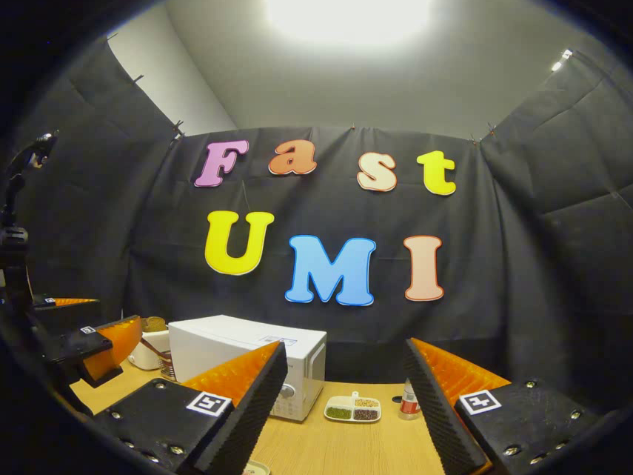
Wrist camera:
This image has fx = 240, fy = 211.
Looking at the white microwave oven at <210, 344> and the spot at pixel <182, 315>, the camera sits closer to the white microwave oven at <210, 344>.
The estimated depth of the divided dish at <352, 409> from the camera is 18.3 inches.
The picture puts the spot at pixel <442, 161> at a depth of 39.2 inches.
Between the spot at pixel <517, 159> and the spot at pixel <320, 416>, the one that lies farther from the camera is the spot at pixel <517, 159>.
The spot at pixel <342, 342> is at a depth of 32.3 inches.
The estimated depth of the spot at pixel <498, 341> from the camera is 24.7 inches.
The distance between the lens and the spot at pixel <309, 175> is 42.2 inches.
